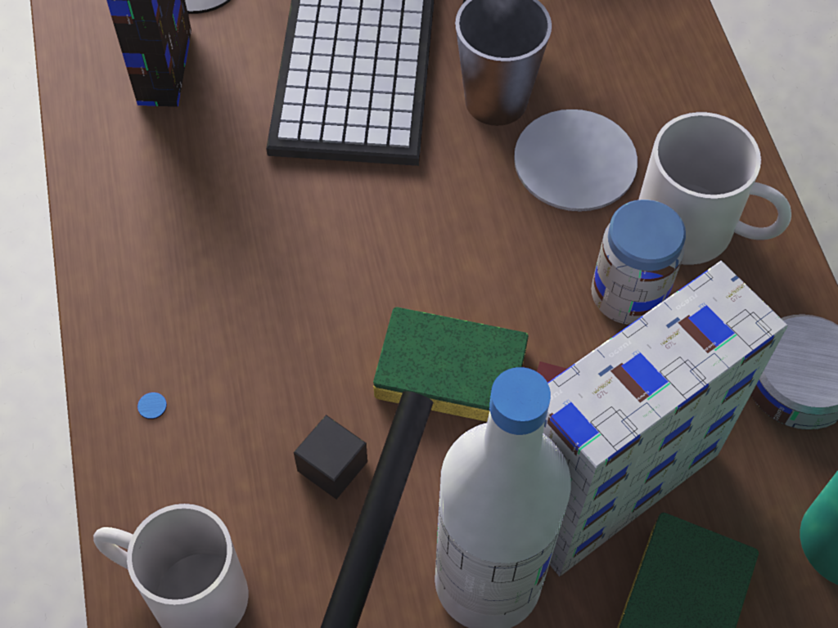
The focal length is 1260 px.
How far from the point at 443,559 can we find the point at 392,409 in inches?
7.09

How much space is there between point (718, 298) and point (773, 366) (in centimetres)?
19.0

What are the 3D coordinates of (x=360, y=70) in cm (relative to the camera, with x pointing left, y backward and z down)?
(5.1, -110.2, -21.4)

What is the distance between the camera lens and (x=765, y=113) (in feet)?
7.363

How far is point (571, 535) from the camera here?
2.696 feet

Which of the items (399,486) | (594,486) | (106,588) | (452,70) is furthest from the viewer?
(452,70)

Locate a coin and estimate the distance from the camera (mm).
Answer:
(151, 405), 956 mm

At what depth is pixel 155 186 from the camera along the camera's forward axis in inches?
41.71

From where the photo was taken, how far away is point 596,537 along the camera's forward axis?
0.874 m

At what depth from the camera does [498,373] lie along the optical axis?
94.5 cm

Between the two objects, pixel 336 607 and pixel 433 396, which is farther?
pixel 433 396

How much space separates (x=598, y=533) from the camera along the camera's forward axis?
869 mm

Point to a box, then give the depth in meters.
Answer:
[655, 404], 0.739 meters

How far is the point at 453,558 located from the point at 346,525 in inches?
6.11

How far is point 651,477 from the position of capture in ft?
2.758

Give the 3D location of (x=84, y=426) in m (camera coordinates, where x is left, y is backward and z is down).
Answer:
(0.253, -0.950, 0.085)

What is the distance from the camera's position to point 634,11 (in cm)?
116.1

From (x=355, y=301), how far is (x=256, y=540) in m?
0.211

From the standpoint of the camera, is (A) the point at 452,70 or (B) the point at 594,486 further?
(A) the point at 452,70
